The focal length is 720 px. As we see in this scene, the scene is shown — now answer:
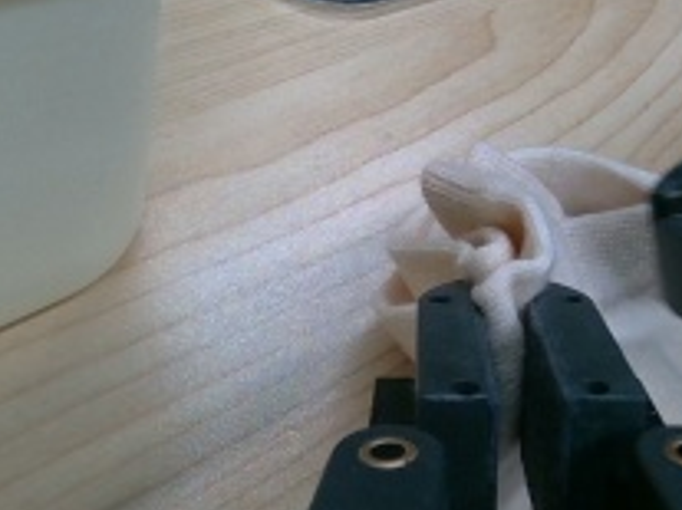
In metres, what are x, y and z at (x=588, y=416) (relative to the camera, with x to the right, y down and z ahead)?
(0.024, 0.016, 0.067)

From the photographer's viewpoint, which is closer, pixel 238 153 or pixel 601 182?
pixel 601 182

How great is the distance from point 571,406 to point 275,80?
13.5 centimetres

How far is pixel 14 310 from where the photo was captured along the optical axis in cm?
12.9

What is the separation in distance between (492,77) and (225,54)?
0.074 metres

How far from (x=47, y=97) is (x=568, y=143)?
0.143 metres

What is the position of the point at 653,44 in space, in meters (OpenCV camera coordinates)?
(0.105, -0.071, 0.233)

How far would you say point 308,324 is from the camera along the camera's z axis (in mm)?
148

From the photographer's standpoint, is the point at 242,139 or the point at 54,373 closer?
the point at 54,373

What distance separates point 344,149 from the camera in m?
0.177

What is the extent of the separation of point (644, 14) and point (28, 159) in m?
0.214

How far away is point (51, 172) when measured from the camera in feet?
0.347

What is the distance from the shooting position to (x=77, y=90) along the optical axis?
9.6 cm

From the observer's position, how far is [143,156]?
0.125m

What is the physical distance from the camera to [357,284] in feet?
0.512

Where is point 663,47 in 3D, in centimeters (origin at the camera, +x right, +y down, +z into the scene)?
(10.8, -7.0, 23.3)

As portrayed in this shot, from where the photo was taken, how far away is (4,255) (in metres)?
0.114

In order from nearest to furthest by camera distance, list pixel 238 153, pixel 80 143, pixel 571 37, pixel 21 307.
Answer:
pixel 80 143 < pixel 21 307 < pixel 238 153 < pixel 571 37

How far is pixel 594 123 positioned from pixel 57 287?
0.149 m

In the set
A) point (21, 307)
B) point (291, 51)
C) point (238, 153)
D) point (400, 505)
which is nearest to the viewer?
point (400, 505)

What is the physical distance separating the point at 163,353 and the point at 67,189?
40 mm

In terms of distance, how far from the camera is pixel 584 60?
0.218 meters
